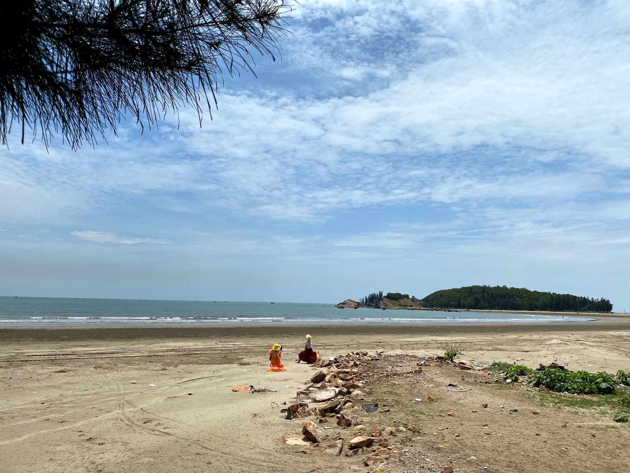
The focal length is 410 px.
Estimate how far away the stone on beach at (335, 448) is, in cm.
464.5
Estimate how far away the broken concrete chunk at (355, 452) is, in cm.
450.0
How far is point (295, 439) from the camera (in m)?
5.176
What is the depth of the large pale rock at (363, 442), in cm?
459.8
